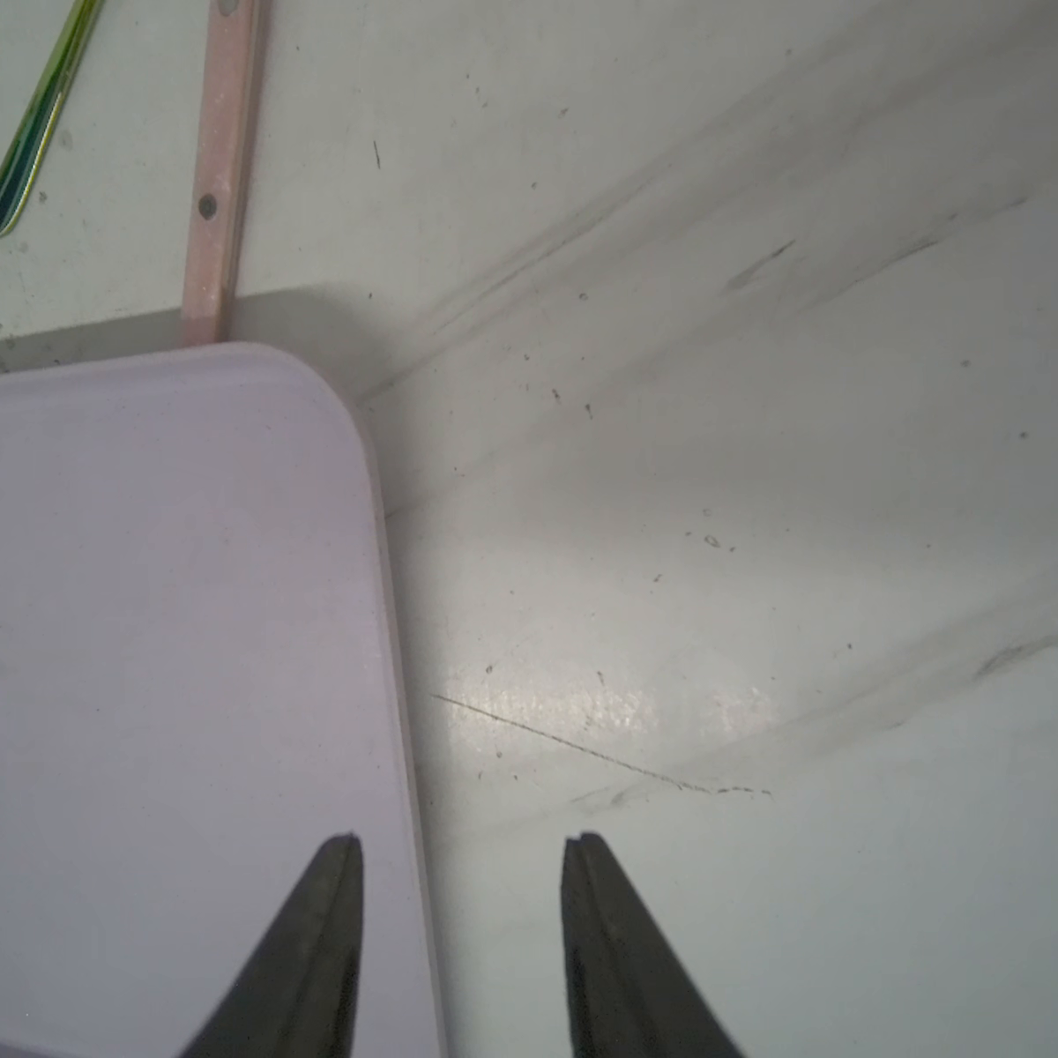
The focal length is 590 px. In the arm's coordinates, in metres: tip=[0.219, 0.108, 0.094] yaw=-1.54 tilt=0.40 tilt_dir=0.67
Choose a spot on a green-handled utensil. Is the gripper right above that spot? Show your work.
Green-handled utensil: at (35, 138)
Spot straight below the gripper: (541, 674)
Gap right in the picture ≈ -0.158 m
Gap up in the picture ≈ 0.148 m
Picture right, in the arm's axes = (cos(yaw), sin(yaw)) = (cos(-1.54), sin(-1.54)) = (0.031, -1.000)
Picture up, in the arm's axes = (-sin(yaw), cos(yaw)) = (1.000, 0.031)
Move = gap right * picture right + gap up * picture up = -0.158 * (0.031, -1.000) + 0.148 * (1.000, 0.031) = (0.143, 0.163) m
New position = tip + move = (0.219, 0.108) + (0.143, 0.163) = (0.362, 0.271) m
Length of the move = sqrt(0.143^2 + 0.163^2) = 0.217 m
Lined up (within 0.02 m)? 0.217 >= 0.02, so no
